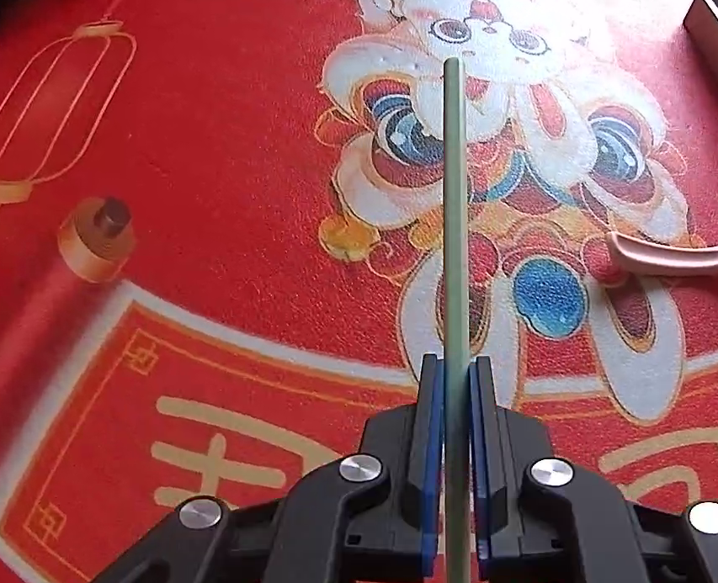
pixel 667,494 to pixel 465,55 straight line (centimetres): 26.5
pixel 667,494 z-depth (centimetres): 17.1
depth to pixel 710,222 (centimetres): 23.6
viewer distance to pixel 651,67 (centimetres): 30.0
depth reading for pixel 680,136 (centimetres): 26.7
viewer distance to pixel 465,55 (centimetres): 28.9
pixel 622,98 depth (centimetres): 28.0
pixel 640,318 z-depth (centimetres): 20.8
